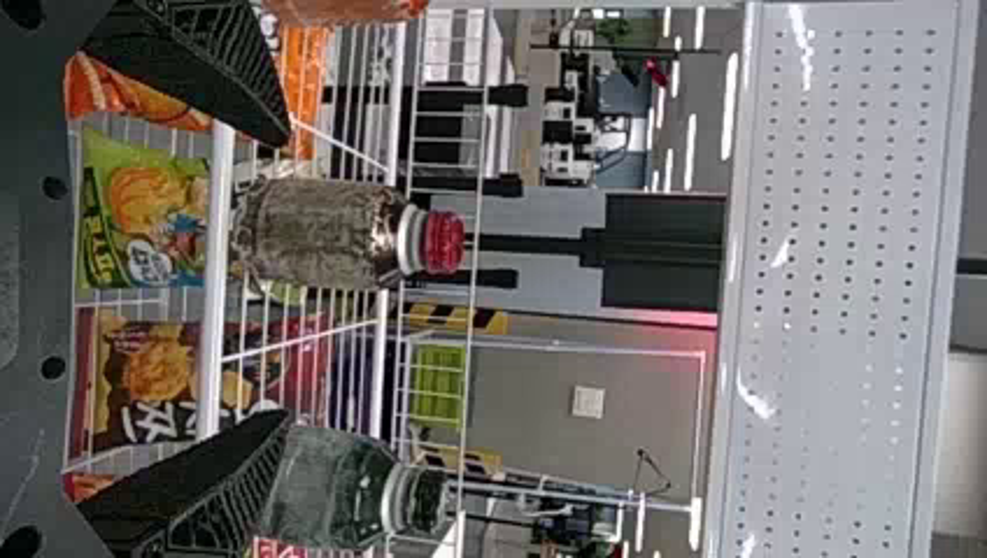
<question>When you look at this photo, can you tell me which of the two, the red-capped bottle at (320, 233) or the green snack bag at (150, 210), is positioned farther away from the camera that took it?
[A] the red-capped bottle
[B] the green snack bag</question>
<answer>B</answer>
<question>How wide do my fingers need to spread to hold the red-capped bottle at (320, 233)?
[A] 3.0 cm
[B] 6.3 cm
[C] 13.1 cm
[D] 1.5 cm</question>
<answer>B</answer>
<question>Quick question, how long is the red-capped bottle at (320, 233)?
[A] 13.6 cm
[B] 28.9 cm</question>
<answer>A</answer>
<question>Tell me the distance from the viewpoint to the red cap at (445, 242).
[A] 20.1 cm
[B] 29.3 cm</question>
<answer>B</answer>
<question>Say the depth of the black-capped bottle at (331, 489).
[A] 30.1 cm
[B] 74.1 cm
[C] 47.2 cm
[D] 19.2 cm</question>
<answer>A</answer>
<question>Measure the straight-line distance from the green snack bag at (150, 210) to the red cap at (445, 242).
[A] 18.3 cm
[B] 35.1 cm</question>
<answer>B</answer>
